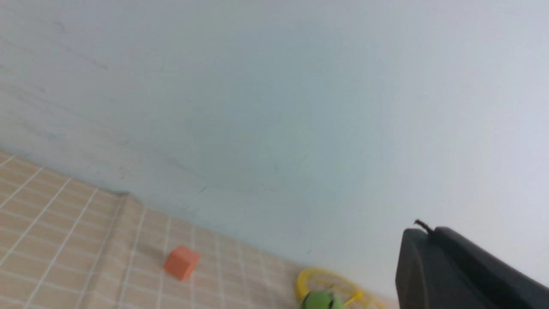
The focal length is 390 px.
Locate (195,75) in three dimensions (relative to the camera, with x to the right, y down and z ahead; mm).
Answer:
(-126, -130, 603)

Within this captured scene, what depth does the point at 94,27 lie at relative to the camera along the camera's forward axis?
0.56 metres

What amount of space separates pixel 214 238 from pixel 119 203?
0.567 ft

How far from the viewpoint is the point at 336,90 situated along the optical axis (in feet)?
2.10

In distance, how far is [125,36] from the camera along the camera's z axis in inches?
22.56

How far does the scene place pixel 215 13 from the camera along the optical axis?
578mm

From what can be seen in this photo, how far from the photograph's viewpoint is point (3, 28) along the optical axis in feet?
1.81

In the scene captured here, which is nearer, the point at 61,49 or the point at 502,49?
the point at 61,49

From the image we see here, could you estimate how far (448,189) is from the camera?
28.55 inches

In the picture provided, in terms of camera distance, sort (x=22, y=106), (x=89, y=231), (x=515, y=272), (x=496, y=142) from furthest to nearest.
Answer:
(x=496, y=142) > (x=22, y=106) > (x=89, y=231) > (x=515, y=272)

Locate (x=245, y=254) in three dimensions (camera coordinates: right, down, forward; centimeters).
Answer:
(-5.5, 17.1, 69.6)

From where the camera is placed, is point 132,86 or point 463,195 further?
point 463,195

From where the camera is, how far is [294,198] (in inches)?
27.31

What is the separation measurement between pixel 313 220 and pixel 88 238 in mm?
374

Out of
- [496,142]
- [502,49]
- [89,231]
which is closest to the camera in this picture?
[89,231]

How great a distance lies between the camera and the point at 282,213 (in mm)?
701

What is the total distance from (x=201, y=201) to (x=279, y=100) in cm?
22.0

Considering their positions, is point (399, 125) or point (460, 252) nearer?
point (460, 252)

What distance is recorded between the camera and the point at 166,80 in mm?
600

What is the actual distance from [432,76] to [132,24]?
0.48 metres

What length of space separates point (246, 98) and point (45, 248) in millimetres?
346

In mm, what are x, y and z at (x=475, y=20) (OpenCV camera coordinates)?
(322, -226, 632)

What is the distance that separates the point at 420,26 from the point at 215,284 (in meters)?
0.51
